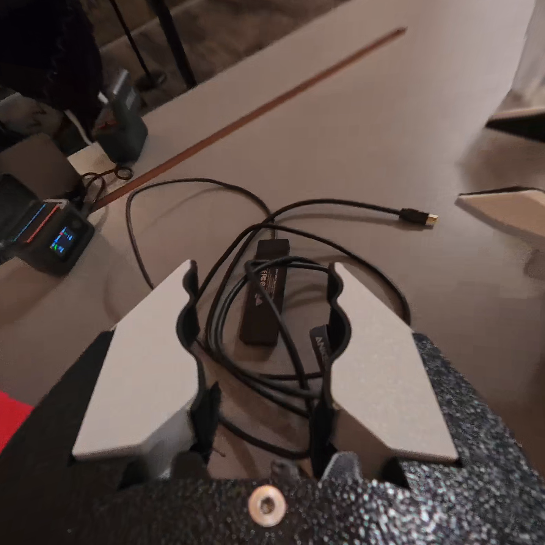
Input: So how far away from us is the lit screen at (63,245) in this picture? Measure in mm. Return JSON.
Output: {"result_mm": 341}
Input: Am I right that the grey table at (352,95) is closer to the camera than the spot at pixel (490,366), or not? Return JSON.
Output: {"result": false}
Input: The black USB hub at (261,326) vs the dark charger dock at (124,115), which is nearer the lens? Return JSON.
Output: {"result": "black USB hub"}
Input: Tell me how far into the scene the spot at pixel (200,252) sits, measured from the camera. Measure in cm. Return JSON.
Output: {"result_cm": 33.0}
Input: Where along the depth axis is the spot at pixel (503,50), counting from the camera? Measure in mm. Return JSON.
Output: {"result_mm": 419}
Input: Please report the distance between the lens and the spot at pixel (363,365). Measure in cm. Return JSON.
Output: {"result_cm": 7.9}
